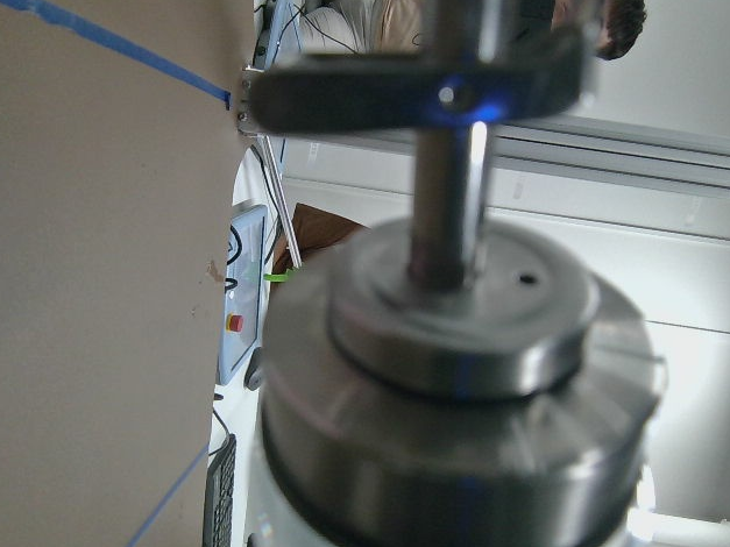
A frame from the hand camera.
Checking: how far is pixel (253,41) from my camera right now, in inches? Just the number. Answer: 22.8
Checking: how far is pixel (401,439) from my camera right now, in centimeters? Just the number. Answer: 10.7
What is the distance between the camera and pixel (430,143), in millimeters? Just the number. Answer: 111
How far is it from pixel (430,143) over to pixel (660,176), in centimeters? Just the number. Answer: 53.2
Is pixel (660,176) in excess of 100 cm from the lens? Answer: No
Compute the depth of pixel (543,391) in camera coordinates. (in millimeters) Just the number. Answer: 115
